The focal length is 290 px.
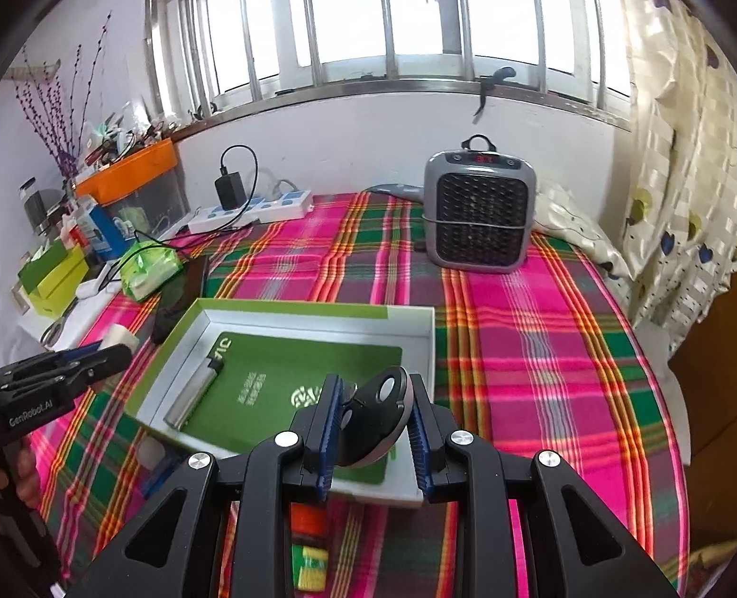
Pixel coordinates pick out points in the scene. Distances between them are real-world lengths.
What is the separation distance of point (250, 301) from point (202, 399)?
0.335 ft

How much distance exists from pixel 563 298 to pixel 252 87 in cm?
64.9

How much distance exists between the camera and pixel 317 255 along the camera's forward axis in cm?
36.4

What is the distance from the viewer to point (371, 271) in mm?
333

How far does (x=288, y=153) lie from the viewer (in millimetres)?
526

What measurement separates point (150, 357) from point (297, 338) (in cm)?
18.6

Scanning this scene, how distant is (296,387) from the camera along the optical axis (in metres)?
0.221

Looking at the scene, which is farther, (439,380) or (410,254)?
(410,254)

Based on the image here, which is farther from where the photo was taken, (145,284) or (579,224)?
(579,224)

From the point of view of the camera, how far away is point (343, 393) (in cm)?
11.3

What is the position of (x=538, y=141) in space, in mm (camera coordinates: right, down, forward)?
(311, -295, 414)

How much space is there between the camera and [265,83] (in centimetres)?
46.6

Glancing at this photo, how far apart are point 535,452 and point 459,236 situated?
0.703 ft

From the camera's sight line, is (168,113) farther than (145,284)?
Yes

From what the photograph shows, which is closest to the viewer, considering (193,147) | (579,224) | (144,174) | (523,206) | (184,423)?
(184,423)

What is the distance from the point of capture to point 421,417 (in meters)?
0.085

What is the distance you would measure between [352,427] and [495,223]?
246mm

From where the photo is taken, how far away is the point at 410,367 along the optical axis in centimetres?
22.5

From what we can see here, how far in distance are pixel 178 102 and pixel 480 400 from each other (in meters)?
0.868

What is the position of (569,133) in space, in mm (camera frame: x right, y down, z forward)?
(374, -314, 383)

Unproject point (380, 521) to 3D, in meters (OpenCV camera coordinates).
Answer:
(0.007, 0.135, 0.140)

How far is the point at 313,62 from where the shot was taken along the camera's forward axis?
42.8 centimetres

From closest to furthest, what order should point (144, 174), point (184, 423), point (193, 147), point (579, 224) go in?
point (184, 423)
point (579, 224)
point (144, 174)
point (193, 147)
